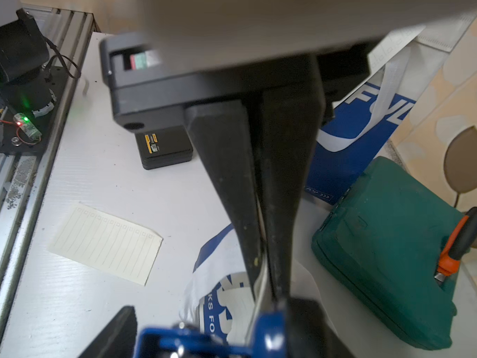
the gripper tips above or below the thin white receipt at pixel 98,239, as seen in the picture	below
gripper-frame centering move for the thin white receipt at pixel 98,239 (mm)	left by 162, down by 127
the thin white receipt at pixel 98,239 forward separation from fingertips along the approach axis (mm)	204
